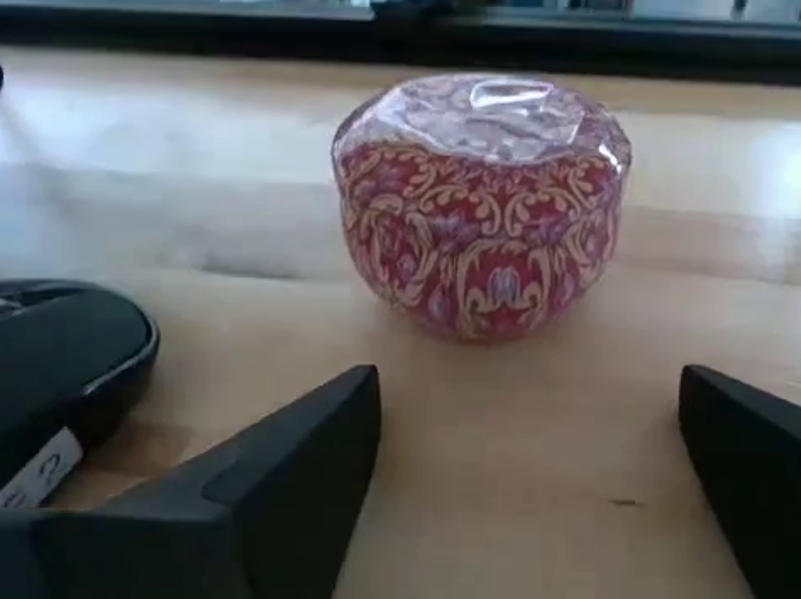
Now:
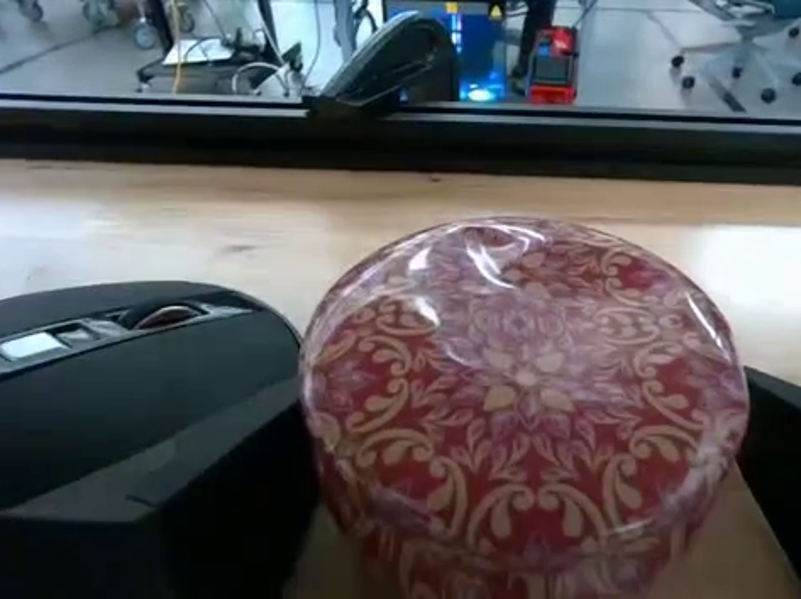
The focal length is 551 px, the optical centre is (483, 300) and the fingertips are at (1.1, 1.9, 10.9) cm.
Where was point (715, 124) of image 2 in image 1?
[729, 28]
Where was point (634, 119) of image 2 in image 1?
[654, 24]
